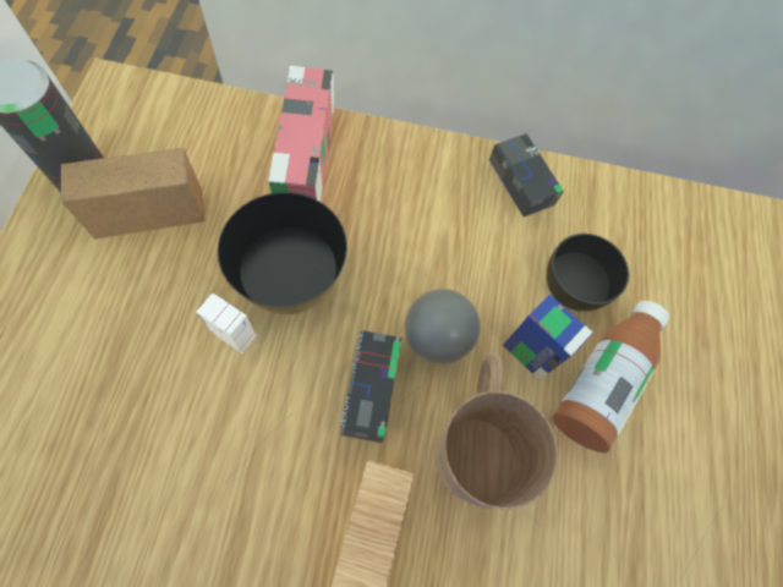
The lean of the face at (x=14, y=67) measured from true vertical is 90°.
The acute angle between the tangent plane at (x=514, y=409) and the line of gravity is 4°.
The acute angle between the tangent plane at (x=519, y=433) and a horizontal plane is 84°.
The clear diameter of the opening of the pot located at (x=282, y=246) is 11.1 centimeters.
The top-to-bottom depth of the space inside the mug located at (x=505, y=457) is 8.2 centimeters.
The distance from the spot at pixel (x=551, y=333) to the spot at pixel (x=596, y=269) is 15.0 centimeters.
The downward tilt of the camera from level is 67°.
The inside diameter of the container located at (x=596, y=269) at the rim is 7.0 centimeters.
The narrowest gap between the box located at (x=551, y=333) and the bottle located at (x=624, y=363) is 1.8 centimeters.
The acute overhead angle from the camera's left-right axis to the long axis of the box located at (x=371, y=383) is 80°.
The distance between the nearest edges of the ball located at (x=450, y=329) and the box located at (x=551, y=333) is 2.9 centimeters.
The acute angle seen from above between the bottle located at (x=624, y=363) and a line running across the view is 53°.
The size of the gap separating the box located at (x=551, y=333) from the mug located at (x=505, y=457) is 3.2 centimeters.
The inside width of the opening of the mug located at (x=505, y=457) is 7.9 centimeters.
